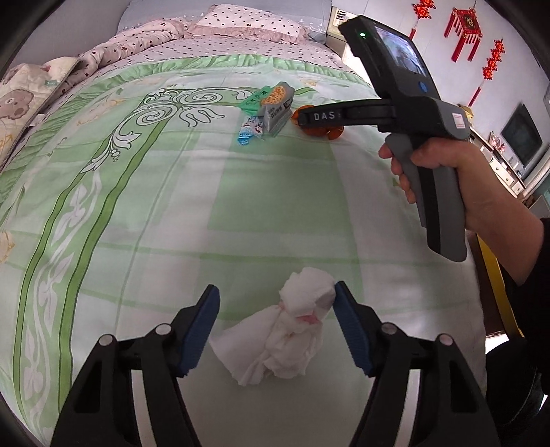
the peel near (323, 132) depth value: 25 cm
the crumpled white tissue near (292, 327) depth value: 10 cm
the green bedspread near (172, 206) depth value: 17 cm
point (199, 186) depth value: 18 cm
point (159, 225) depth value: 16 cm
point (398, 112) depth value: 11 cm
